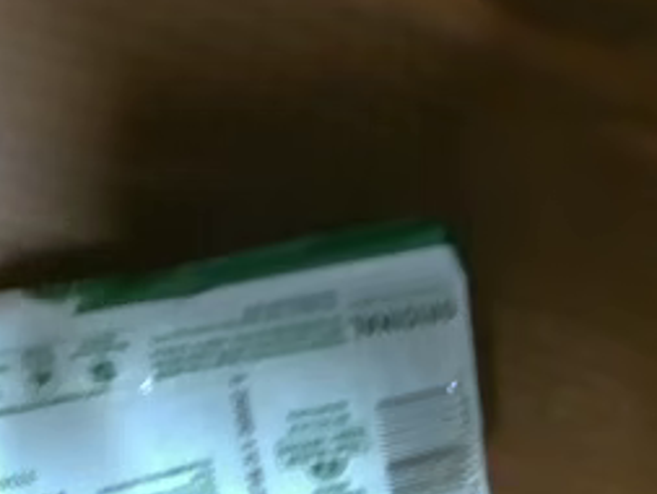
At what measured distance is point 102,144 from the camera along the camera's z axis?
0.149m

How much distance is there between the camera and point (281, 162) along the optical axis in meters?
0.157

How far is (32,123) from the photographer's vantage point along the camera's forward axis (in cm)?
14.5

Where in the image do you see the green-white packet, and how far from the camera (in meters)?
[203, 438], 0.133 meters

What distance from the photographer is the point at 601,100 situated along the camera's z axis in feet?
0.559

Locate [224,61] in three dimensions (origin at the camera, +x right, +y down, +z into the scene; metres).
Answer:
(-0.019, -0.033, 0.151)

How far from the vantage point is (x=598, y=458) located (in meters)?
0.184

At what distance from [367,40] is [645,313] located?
0.273ft

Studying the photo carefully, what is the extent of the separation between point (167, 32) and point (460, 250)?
0.070m

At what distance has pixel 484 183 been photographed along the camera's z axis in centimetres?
16.7

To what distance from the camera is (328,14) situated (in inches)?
6.09

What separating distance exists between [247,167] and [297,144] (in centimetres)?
1.0

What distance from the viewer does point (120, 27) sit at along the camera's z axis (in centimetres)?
14.6

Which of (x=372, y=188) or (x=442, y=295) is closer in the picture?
(x=442, y=295)

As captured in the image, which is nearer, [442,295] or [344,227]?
[442,295]

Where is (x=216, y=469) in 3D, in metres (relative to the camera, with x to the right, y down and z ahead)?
(-0.018, 0.036, 0.134)

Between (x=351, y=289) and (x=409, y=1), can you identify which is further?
(x=409, y=1)

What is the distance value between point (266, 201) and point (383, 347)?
0.124 ft
